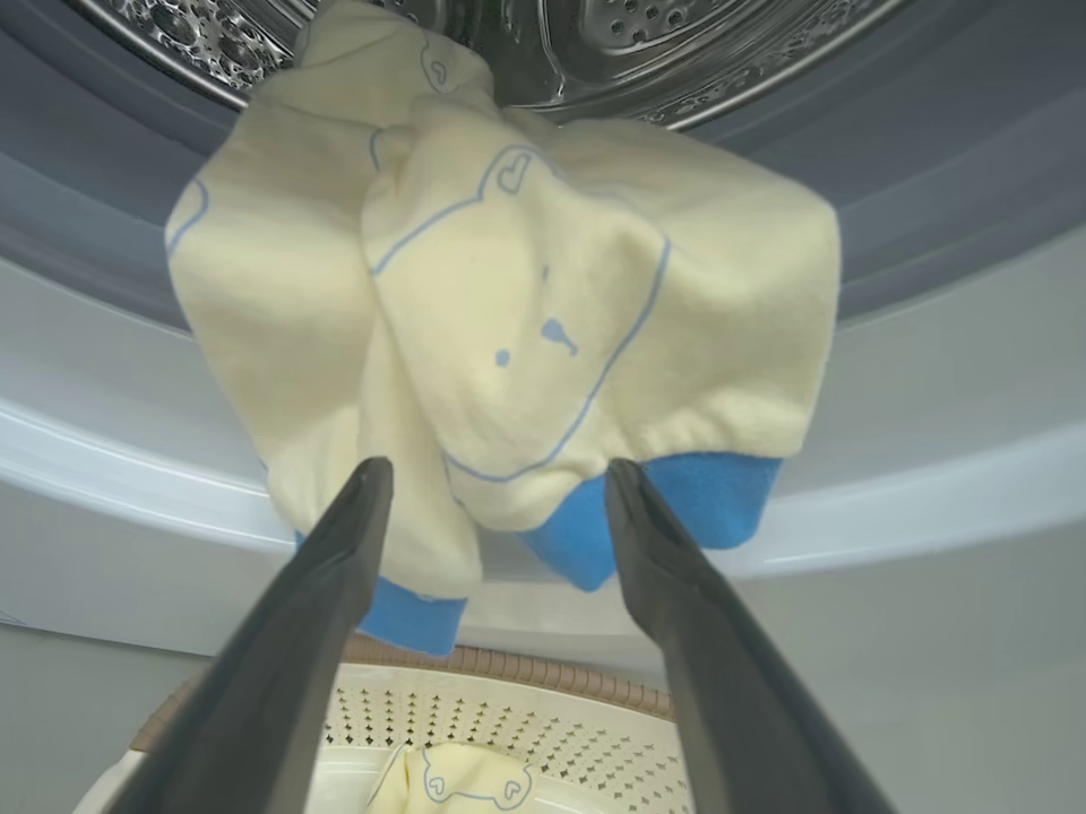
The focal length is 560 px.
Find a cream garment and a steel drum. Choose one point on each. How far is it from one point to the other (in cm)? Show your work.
Cream garment: pixel (500, 328), depth ~ 11.1 cm
Steel drum: pixel (636, 45), depth ~ 40.8 cm
Offset in the image plane ~ 26.5 cm
Depth offset = 40.8 - 11.1 = 29.7 cm
Total distance = sqrt(offset in the image plane**2 + depth offset**2) = sqrt(26.5**2 + 29.7**2) = 39.8 cm
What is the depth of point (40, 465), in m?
0.162
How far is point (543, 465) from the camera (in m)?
0.120
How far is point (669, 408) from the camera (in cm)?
12.6
